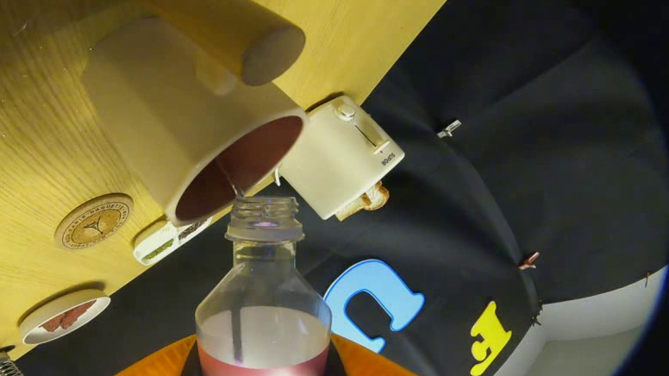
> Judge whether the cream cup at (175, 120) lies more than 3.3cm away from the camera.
Yep
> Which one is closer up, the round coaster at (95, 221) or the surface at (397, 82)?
The round coaster at (95, 221)
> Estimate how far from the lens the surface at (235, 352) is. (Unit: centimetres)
8.3cm
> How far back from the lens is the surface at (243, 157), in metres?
0.142m
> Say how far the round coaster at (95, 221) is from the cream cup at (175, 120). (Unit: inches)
7.9in
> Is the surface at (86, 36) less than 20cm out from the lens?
Yep
